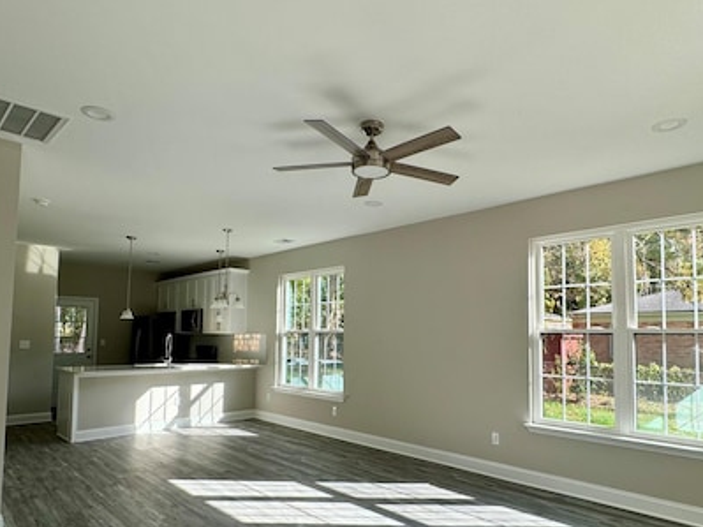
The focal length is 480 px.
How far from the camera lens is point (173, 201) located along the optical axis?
500 centimetres

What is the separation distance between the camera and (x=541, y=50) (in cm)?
232

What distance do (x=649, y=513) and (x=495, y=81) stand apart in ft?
11.4

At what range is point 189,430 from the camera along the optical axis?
6823 mm

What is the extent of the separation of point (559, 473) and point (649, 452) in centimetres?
81

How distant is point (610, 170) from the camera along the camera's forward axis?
12.7 ft

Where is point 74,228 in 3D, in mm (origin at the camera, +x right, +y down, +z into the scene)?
(-3476, -411, 6303)

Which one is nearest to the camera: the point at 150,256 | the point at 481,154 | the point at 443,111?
the point at 443,111

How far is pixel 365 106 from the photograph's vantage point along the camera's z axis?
9.51 feet

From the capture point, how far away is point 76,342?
9320 mm

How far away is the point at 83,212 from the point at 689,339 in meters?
5.97

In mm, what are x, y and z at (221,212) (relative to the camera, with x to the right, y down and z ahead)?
(-1403, -528, 5370)

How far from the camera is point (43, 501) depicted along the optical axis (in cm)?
387

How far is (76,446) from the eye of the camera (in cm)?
574

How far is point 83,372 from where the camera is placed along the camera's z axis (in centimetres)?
611

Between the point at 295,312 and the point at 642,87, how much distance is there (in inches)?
232

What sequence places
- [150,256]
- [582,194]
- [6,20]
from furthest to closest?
[150,256]
[582,194]
[6,20]

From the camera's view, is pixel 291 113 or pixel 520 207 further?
pixel 520 207

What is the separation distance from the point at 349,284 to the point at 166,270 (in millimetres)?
5215

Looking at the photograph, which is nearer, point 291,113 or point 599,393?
point 291,113

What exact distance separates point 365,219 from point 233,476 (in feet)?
10.2

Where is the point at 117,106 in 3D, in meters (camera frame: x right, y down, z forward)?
(-1.36, -0.90, 2.98)

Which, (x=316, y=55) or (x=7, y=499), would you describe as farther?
(x=7, y=499)
